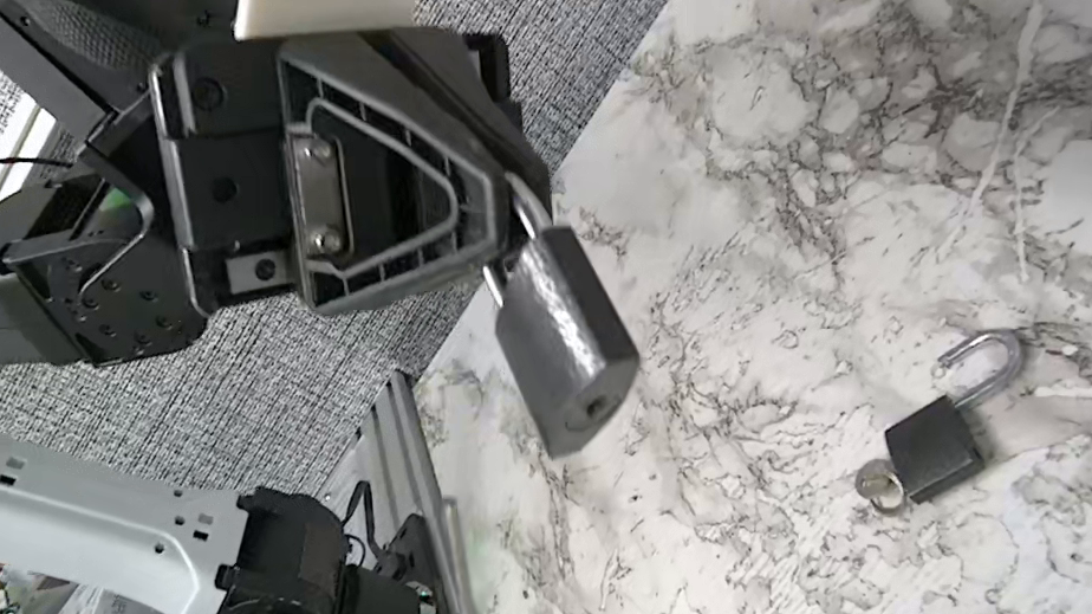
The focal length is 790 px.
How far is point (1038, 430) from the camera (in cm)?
28.4
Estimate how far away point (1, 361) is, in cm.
34.6
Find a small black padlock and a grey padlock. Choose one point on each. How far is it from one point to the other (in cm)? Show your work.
Small black padlock: pixel (933, 440), depth ≈ 30.2 cm
Grey padlock: pixel (570, 351), depth ≈ 13.3 cm
Gap across the image ≈ 15.8 cm
Depth gap = 30.2 − 13.3 = 16.9 cm
Distance = √(gap across the image² + depth gap²) = √(15.8² + 16.9²) = 23.1 cm
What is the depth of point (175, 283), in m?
0.306
